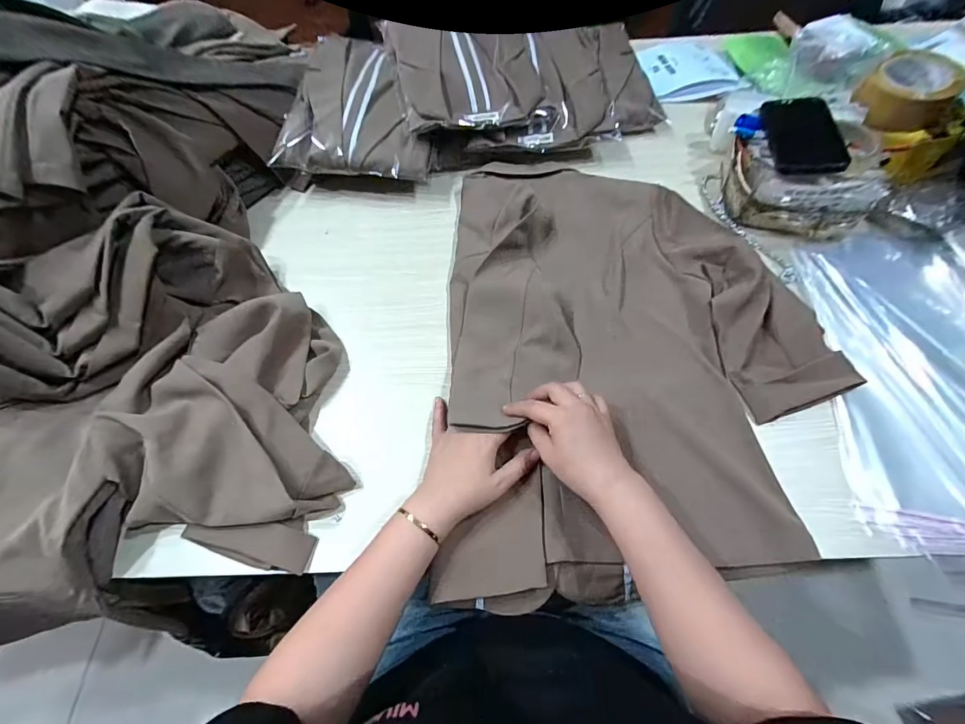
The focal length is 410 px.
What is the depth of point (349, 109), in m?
0.67
